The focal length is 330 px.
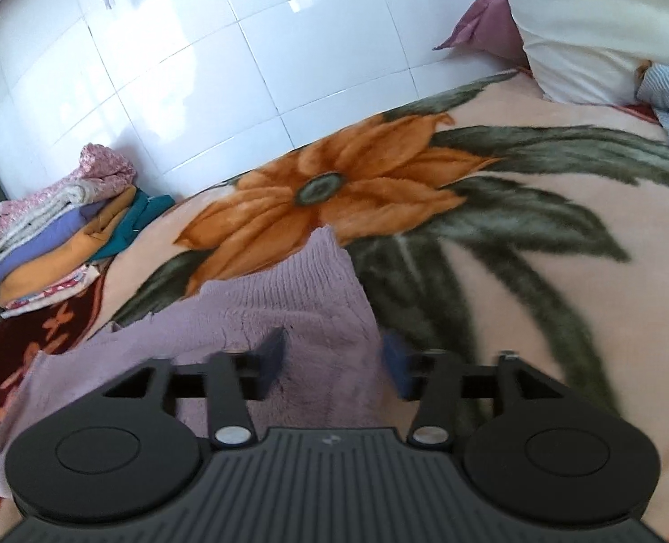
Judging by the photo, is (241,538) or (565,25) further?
(565,25)

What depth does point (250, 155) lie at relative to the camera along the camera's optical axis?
0.739 meters

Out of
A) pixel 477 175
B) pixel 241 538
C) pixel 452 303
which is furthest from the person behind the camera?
pixel 477 175

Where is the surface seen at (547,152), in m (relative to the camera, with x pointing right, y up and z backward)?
(0.247, 0.135, -0.313)

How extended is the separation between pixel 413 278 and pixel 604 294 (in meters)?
0.129

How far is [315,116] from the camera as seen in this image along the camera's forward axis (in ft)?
2.330

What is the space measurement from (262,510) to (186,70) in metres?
0.804

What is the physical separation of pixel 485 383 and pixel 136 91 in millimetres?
846

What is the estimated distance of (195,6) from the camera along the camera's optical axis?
0.515 meters

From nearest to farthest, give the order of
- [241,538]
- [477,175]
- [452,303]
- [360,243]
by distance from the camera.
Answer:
1. [241,538]
2. [452,303]
3. [360,243]
4. [477,175]

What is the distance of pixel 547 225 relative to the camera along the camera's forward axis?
206mm

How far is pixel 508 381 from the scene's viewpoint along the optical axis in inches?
2.98

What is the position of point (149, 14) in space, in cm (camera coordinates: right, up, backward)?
(-41.7, 57.2, -49.9)

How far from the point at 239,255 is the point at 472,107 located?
0.450 metres

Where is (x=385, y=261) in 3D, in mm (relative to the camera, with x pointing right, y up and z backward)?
(39, 8, -254)

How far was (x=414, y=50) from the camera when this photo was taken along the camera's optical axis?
0.645 metres

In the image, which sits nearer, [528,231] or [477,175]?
[528,231]

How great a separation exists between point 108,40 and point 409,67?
726 mm

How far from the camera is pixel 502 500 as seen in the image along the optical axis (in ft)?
0.128

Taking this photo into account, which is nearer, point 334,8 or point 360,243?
point 360,243

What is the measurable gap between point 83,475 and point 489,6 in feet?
2.401

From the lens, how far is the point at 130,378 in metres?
0.075

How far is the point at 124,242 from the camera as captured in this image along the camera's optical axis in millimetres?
570
